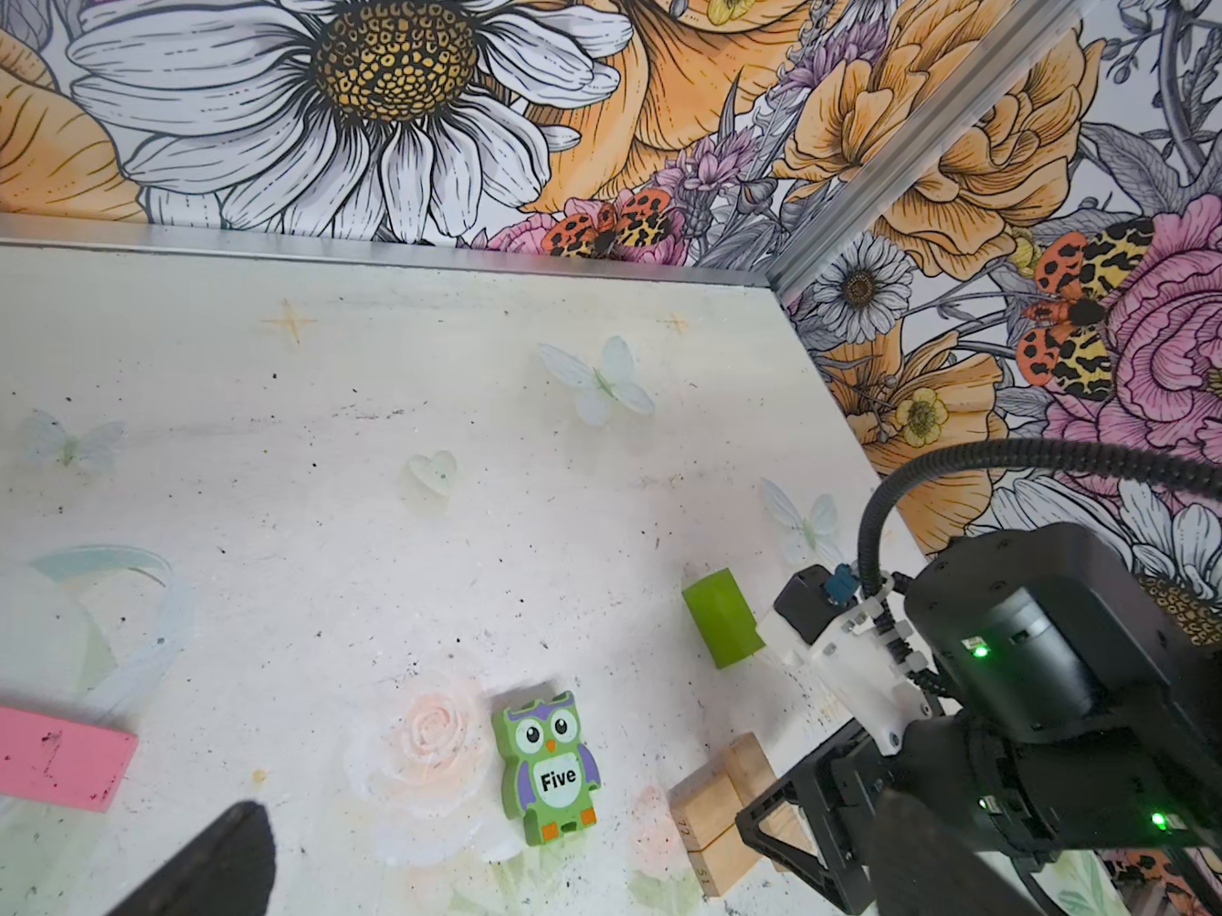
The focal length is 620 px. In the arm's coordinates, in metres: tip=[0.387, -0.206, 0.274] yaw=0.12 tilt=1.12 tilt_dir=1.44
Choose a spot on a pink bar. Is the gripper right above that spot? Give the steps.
Pink bar: pixel (16, 752)
Where the gripper would land: (312, 907)
Offset right in the image ~ -0.126 m
Offset up in the image ~ 0.047 m
Image right, in the arm's axes = (cos(yaw), sin(yaw)) = (cos(0.12), sin(0.12)) = (0.993, 0.120)
Image up, in the arm's axes = (-sin(yaw), cos(yaw)) = (-0.120, 0.993)
Move = offset right * image right + offset up * image up = -0.126 * (0.993, 0.120) + 0.047 * (-0.120, 0.993) = (-0.131, 0.032) m
Target = tip + move = (0.387, -0.206) + (-0.131, 0.032) = (0.256, -0.174) m
Distance to move = sqrt((-0.131)**2 + 0.032**2) = 0.135 m
Lined up (within 0.02 m)? 0.135 >= 0.02, so no
